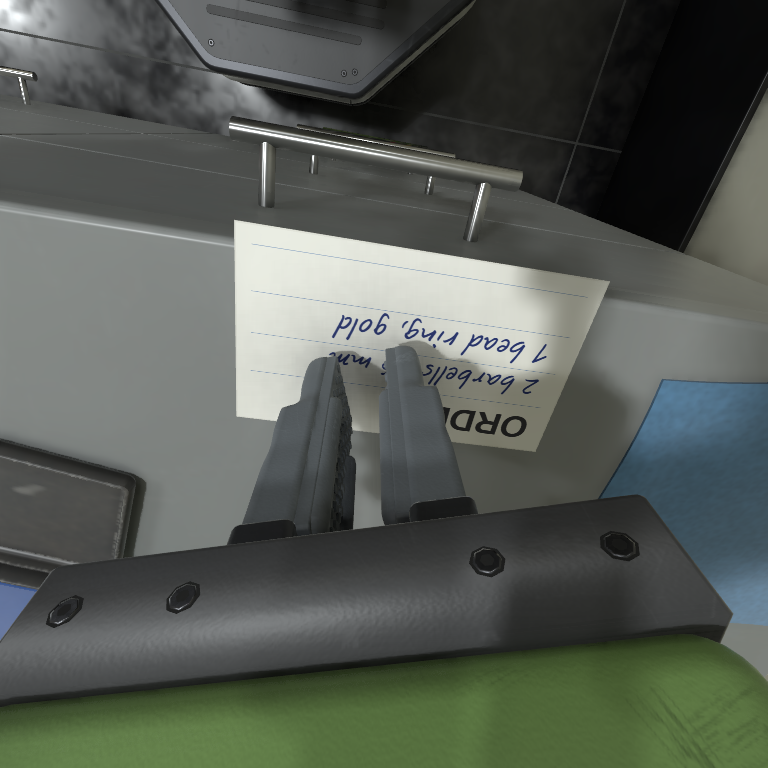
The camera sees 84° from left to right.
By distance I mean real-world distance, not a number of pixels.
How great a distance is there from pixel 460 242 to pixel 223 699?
254 millimetres

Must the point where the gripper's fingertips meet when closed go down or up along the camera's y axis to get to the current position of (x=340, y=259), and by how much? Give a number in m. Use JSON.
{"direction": "up", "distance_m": 0.042}

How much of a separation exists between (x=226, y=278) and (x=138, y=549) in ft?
0.499

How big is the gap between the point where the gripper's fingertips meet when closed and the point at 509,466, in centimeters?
8.0

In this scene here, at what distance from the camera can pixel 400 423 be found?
0.350ft

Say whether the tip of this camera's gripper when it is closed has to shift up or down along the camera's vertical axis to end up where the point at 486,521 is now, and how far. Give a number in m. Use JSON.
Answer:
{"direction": "down", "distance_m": 0.020}

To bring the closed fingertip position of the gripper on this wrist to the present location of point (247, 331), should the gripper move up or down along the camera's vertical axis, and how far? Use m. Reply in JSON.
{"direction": "up", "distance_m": 0.020}

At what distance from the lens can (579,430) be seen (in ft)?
0.591

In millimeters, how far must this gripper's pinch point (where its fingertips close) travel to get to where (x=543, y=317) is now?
68

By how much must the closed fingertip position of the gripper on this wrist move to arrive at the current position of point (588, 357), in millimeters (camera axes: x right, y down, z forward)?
(84, -11, 9)

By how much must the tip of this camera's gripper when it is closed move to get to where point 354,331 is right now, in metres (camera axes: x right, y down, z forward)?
(-0.005, -0.020, 0.001)

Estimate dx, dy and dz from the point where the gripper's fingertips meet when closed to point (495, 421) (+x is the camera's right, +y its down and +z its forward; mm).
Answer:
(52, 15, 23)

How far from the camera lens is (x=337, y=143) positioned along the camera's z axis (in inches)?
9.38

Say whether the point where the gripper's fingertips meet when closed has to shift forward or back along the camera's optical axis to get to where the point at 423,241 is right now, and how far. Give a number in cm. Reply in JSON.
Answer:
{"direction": "forward", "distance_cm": 9.2}

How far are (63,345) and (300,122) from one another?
2.804 ft

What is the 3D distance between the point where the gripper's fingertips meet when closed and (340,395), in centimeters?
1.7

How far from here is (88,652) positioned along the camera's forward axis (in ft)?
0.183

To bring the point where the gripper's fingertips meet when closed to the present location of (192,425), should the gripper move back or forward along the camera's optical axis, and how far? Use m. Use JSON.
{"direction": "forward", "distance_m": 0.021}

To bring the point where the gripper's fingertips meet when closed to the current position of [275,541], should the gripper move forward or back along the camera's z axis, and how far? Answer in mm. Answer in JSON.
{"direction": "back", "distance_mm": 86}

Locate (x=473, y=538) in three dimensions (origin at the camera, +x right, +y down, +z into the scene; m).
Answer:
(0.013, 0.022, 0.062)
